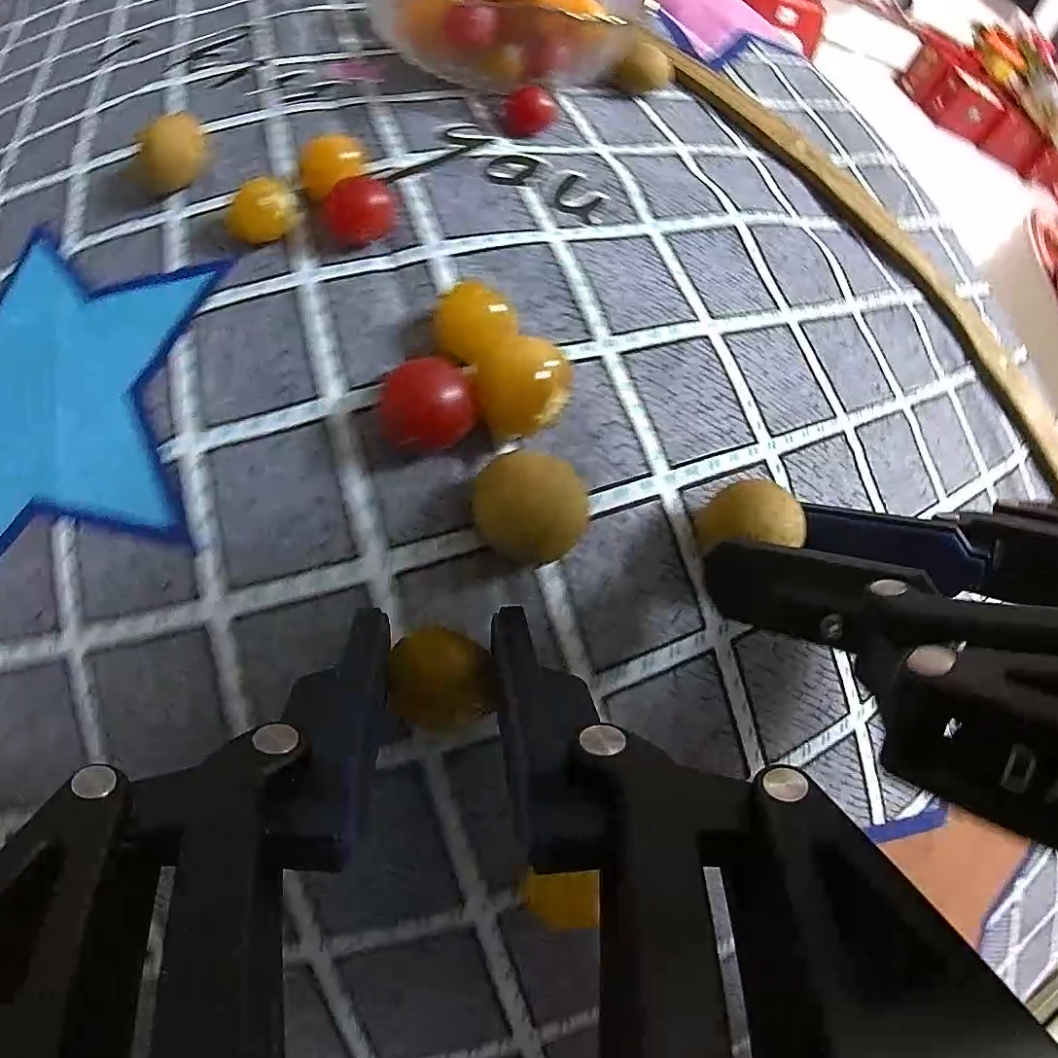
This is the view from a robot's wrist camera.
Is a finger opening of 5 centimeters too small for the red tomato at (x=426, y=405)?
nope
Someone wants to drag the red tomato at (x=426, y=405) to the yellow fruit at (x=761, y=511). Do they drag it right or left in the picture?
right
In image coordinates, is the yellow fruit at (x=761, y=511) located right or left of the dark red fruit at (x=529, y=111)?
right
